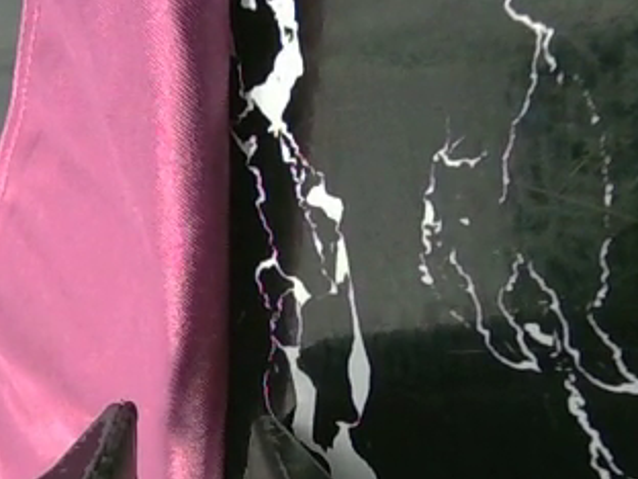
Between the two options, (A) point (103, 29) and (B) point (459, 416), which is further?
(A) point (103, 29)

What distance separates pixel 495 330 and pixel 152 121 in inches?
2.56

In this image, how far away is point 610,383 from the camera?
0.10 m

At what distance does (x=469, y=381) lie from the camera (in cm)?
11.3

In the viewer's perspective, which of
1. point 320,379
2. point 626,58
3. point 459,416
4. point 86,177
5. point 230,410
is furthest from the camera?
point 86,177

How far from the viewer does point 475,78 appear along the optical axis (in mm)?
106

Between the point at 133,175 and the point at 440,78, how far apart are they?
0.06 meters

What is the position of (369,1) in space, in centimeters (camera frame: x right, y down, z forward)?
(0.6, -3.3, 11.7)

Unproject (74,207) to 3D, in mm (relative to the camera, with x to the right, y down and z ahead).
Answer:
(-58, -8, 186)

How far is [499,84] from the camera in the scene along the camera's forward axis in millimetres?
104

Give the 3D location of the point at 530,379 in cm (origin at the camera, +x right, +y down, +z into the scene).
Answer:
(2.7, 1.8, 10.6)

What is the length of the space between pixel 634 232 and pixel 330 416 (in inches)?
2.38

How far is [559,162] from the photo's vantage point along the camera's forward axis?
0.10 metres

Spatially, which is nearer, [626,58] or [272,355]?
[626,58]

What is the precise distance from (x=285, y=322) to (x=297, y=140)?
31mm

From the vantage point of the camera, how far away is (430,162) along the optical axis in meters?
0.11

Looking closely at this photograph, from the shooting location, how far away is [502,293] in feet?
0.35

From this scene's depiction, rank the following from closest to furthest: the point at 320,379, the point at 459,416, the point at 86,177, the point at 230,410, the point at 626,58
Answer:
1. the point at 626,58
2. the point at 459,416
3. the point at 320,379
4. the point at 230,410
5. the point at 86,177

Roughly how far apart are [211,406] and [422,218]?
0.06 meters

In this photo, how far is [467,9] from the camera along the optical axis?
10.6 centimetres

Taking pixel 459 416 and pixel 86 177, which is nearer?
pixel 459 416

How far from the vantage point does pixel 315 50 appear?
125 mm

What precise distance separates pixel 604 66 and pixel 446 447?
0.181 ft
